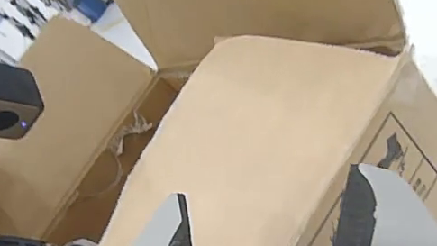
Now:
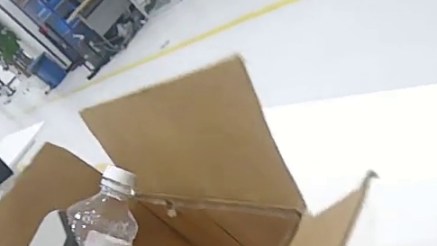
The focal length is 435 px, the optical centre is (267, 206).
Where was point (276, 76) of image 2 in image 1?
out of view
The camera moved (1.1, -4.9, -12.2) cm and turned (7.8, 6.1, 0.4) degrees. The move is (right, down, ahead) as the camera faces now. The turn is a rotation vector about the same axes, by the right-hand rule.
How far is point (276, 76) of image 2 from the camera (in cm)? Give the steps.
In image 1: out of view, so can't triangulate
Depth ≈ 228.1 cm
